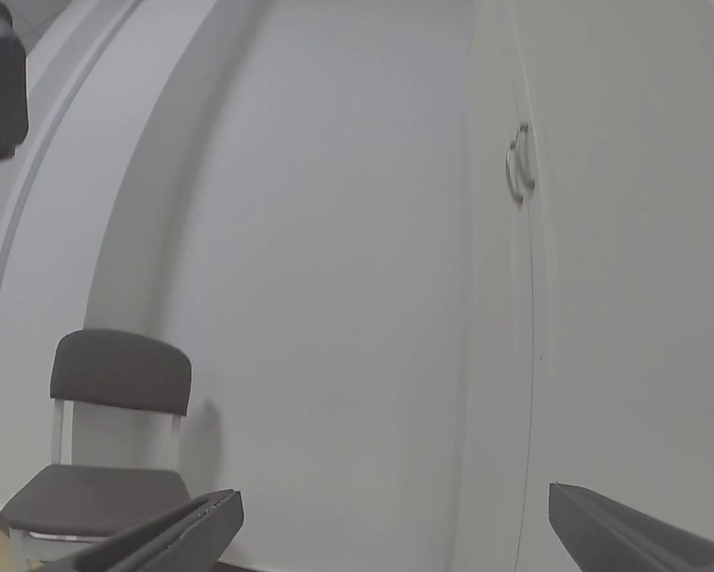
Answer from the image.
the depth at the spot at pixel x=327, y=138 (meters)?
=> Close to 1.226 metres.
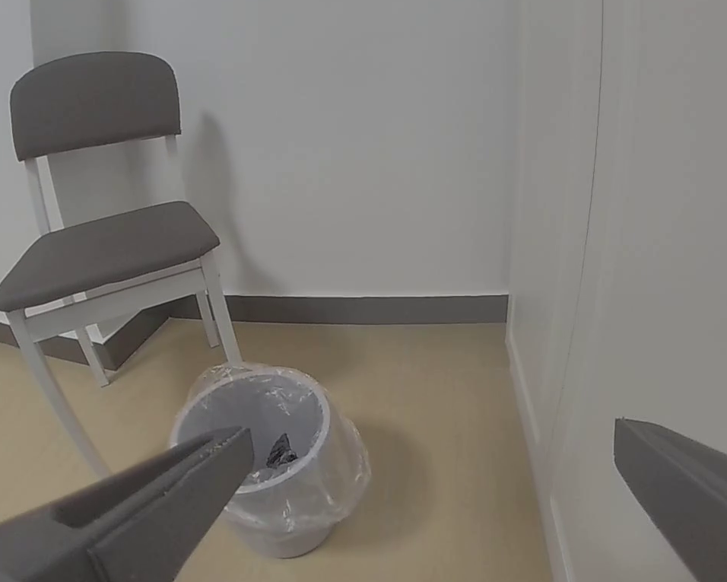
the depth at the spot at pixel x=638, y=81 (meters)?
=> Close to 0.218 metres.
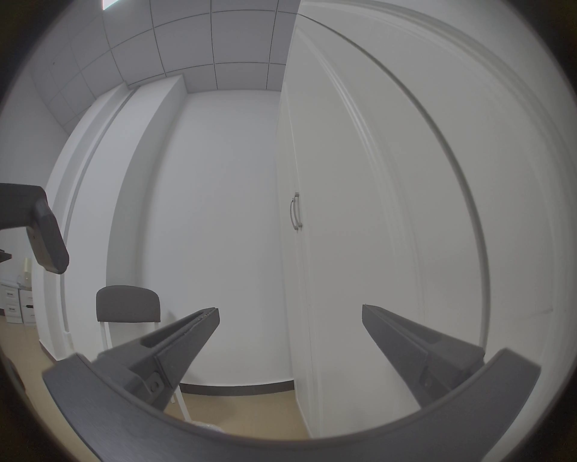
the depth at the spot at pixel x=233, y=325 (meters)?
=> Close to 0.870 metres.
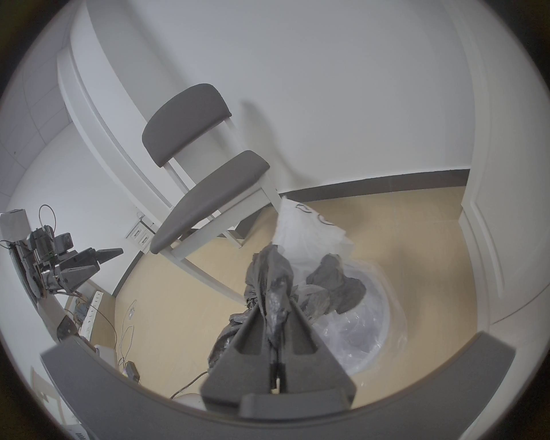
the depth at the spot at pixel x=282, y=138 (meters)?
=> Close to 0.637 metres.
